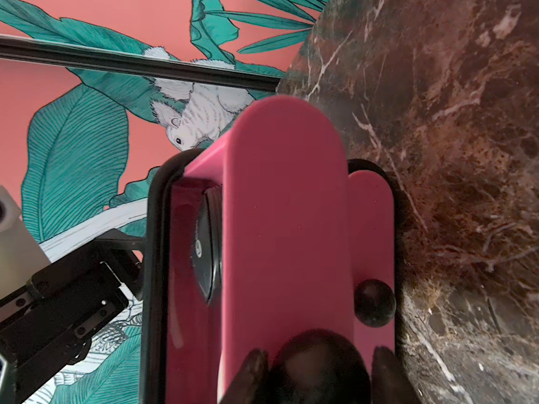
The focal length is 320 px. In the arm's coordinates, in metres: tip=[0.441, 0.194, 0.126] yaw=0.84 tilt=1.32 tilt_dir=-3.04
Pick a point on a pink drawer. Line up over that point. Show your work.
Pink drawer: at (284, 207)
Where the gripper would land: (318, 361)
Error right in the picture ≈ -0.001 m
Error up in the picture ≈ 0.043 m
Picture right, in the arm's axes = (cos(yaw), sin(yaw)) = (cos(0.84), sin(0.84)) = (0.667, 0.745)
Picture up, in the arm's axes = (-sin(yaw), cos(yaw)) = (-0.745, 0.667)
Move = error right × picture right + error up × picture up = -0.001 × (0.667, 0.745) + 0.043 × (-0.745, 0.667) = (-0.033, 0.028) m
Target = tip + move = (0.441, 0.194) + (-0.033, 0.028) = (0.408, 0.222) m
Length of the move = √((-0.033)² + 0.028²) = 0.043 m
Lined up to begin with (within 0.02 m)? 0.043 ≥ 0.02, so no
